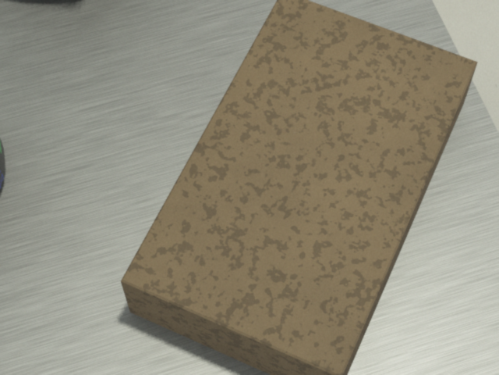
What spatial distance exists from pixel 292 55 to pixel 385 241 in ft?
0.32

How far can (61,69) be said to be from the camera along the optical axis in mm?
504

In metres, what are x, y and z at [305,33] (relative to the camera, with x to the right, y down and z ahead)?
(0.025, -0.070, 0.468)

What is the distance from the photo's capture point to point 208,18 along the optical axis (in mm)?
518

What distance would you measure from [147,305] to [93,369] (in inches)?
1.50

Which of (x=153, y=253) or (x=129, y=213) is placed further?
(x=129, y=213)

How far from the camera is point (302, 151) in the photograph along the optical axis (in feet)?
1.44

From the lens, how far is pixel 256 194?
0.43 meters

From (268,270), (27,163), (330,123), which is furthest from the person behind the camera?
(27,163)

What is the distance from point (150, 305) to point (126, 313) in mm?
27

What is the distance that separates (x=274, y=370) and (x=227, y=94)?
12.2 cm

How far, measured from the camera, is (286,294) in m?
0.41

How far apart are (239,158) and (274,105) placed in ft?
0.10

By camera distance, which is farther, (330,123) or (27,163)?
(27,163)

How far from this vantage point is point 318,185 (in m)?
0.43

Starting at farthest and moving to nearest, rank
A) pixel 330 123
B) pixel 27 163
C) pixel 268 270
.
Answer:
1. pixel 27 163
2. pixel 330 123
3. pixel 268 270

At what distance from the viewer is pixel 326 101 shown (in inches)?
17.78

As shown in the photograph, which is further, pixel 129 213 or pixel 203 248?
pixel 129 213

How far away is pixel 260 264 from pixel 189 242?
1.20 inches

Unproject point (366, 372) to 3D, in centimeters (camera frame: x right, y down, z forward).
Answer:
(4.9, 7.8, 43.4)

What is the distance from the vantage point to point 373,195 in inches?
16.95

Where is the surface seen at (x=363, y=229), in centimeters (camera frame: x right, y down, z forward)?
(4.7, 1.7, 42.3)

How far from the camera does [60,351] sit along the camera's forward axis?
438mm
